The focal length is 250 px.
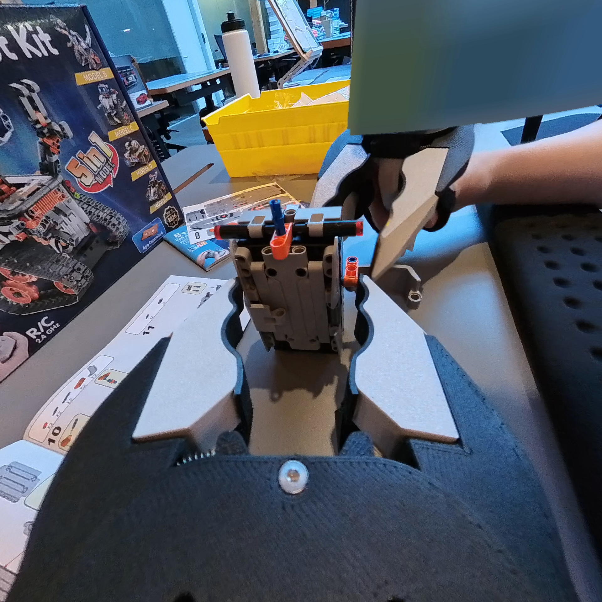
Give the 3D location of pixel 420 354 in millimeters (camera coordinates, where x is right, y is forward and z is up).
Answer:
(39, 83, -18)

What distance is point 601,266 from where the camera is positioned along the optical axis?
200 mm

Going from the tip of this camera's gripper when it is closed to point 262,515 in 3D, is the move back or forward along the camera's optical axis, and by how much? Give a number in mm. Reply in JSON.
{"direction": "back", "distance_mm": 108}

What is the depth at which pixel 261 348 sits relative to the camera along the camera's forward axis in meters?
0.214

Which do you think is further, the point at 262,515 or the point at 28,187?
the point at 28,187

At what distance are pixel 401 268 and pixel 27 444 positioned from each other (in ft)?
1.037

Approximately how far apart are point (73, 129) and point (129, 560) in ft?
1.137

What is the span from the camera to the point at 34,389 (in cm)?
21.6

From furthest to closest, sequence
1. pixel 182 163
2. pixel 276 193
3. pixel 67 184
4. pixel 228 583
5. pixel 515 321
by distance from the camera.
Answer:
pixel 182 163
pixel 276 193
pixel 67 184
pixel 515 321
pixel 228 583

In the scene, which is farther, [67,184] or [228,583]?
[67,184]

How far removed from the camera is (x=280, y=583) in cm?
3.8

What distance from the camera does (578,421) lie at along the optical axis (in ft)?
0.449

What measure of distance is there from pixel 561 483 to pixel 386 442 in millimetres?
143

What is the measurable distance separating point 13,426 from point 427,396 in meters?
0.294

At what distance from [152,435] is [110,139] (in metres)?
0.344

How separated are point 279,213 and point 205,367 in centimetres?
7.3

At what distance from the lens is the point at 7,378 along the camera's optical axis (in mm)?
228

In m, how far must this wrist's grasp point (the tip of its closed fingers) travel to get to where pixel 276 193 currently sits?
0.315

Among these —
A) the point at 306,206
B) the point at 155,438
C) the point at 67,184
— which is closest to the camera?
the point at 155,438

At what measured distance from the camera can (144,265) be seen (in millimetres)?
328

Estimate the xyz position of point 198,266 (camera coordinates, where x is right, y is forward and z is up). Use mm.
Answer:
(-126, 310, 42)

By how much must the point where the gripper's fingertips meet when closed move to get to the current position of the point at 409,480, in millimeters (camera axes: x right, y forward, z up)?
(22, -103, -49)

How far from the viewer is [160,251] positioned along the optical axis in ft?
1.132

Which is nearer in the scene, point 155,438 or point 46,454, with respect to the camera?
point 155,438

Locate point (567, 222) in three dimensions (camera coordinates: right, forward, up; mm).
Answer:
(257, 244, 76)

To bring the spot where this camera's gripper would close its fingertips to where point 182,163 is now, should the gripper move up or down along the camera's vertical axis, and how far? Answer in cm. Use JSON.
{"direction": "up", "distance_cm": 32.6}

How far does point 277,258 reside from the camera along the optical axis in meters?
0.121
